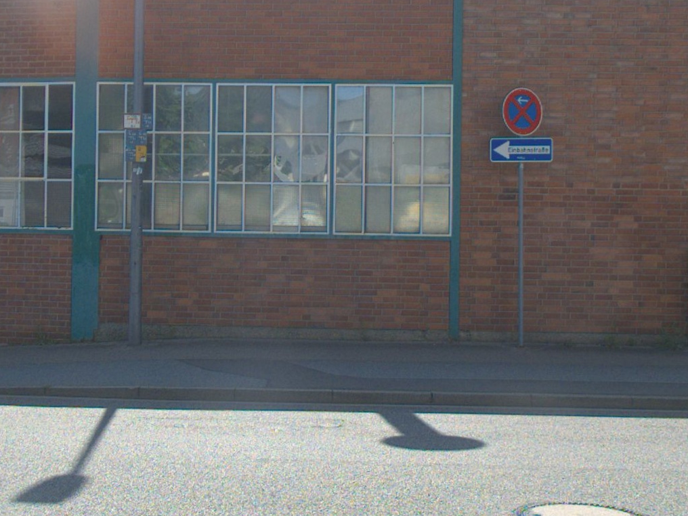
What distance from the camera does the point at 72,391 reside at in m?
11.3

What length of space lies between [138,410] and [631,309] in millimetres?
7394

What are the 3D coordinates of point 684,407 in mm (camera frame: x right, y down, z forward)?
(3391, 1413, 11300)

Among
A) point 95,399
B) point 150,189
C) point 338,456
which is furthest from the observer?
point 150,189

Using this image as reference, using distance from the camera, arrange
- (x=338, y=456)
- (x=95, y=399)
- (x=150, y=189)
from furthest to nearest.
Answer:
(x=150, y=189)
(x=95, y=399)
(x=338, y=456)

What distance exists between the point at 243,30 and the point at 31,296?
180 inches

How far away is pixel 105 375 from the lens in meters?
12.1

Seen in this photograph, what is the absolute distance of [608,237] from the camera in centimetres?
1499

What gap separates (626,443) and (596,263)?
6161mm

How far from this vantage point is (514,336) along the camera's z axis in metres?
14.9

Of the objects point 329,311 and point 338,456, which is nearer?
point 338,456

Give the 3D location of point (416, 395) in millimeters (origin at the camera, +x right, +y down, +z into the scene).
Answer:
(733, 1322, 11253)

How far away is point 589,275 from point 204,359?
17.7 feet

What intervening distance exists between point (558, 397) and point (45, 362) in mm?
6206

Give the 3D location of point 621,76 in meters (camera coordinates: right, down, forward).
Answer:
(3.70, -2.33, 14.91)

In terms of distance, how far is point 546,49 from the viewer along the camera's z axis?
14826 mm

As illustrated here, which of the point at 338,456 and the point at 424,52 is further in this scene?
the point at 424,52

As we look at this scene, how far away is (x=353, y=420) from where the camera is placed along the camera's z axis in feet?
33.0

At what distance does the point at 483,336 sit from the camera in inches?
590

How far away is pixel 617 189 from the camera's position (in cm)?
1497

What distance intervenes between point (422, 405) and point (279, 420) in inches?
69.6

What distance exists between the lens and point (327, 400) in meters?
11.2

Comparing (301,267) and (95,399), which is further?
(301,267)
